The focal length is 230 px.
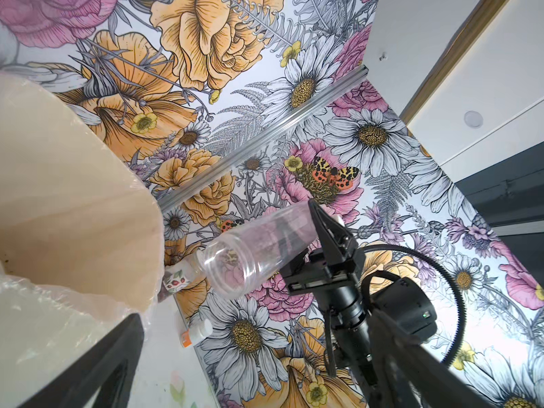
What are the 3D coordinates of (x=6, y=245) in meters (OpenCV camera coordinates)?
(-0.337, 0.050, 0.271)

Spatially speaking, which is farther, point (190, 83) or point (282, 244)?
point (190, 83)

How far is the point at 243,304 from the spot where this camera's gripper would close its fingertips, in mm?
732

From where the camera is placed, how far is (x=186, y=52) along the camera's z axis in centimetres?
44.8

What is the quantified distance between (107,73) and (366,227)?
0.772 meters

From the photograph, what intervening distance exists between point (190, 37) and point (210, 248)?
421 mm

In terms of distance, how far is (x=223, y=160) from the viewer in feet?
2.799

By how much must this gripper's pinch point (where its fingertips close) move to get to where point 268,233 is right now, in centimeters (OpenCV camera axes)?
(0.2, -2.1, 12.6)

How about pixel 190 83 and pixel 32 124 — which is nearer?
pixel 32 124

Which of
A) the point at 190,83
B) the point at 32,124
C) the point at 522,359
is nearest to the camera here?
the point at 32,124

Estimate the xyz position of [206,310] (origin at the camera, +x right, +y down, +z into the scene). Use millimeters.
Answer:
(-226, 340, 780)

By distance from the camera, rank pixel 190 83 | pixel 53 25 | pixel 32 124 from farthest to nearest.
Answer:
pixel 190 83, pixel 53 25, pixel 32 124

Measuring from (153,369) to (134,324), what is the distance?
560 millimetres

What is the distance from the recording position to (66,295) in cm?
14.3

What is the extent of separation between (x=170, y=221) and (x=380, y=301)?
2.502 feet

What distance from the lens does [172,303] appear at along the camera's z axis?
689 millimetres

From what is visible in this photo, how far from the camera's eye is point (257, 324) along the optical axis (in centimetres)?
75.6

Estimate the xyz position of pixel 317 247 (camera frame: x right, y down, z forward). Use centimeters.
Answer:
(6.1, 5.5, 32.1)

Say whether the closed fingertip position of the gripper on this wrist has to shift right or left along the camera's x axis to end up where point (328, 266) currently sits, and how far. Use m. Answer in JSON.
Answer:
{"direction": "right", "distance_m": 0.073}

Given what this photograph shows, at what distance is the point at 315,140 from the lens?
853 millimetres

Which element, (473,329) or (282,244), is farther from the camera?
(473,329)

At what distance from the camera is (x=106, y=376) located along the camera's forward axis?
0.072m

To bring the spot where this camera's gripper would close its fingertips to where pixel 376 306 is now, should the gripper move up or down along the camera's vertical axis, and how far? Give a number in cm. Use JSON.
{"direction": "down", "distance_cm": 7.6}

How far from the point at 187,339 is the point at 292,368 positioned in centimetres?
33.4

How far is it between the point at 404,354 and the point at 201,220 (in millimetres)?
825

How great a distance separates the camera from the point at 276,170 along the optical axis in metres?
0.851

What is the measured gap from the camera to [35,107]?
8.68 inches
